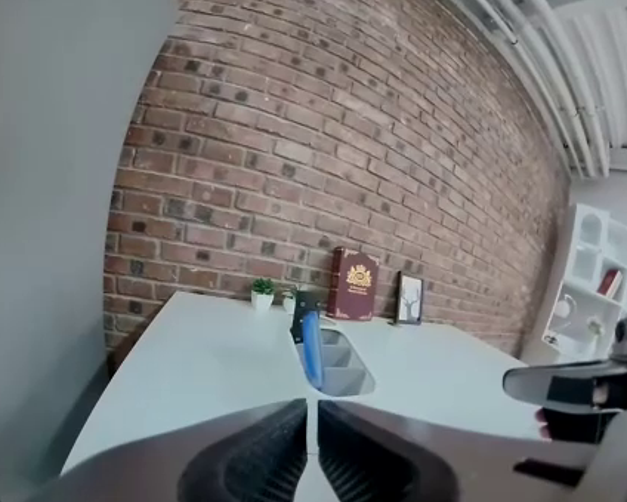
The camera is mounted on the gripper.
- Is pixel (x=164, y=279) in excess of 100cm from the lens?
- Nope.
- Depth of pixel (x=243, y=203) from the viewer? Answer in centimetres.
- 63cm.
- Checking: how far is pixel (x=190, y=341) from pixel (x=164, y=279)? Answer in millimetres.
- 309mm.
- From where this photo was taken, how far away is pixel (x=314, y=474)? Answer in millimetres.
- 160mm.
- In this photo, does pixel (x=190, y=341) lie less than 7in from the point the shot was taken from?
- Nope.
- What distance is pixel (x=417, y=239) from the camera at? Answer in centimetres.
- 88cm.
